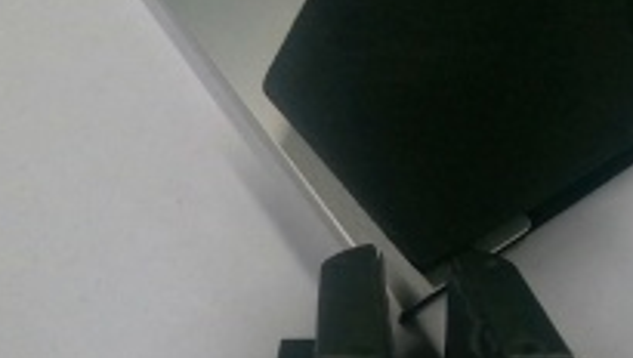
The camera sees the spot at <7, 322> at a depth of twelve centimetres.
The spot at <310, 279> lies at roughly twelve centimetres from the camera.
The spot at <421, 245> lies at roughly ten centimetres from the camera.
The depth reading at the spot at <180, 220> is thirteen centimetres.
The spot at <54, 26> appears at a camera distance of sixteen centimetres.
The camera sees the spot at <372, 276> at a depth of nine centimetres.
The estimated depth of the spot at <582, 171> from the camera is ten centimetres.
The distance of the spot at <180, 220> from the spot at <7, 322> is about four centimetres.
